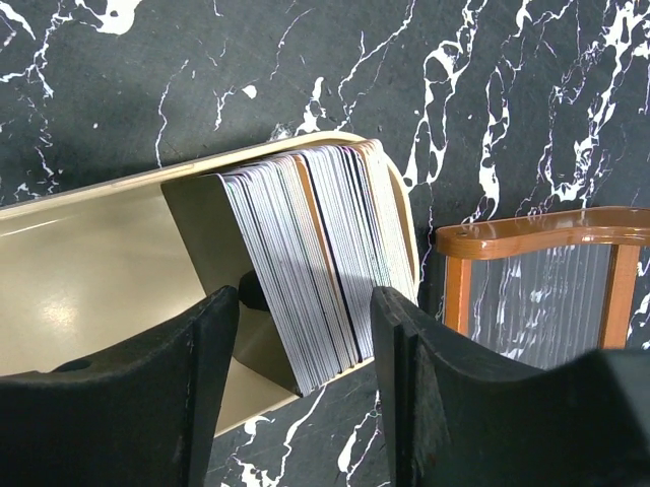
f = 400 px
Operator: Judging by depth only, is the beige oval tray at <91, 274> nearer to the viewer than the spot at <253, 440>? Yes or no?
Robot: Yes.
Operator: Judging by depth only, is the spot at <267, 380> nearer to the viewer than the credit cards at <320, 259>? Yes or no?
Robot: No.
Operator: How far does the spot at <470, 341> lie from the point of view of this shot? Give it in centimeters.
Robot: About 9 centimeters.
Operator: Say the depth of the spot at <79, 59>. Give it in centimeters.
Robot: About 15 centimeters.
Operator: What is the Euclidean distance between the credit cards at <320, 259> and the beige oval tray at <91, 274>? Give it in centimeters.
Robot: About 9 centimeters.
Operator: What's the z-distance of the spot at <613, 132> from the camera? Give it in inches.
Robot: About 12 inches.
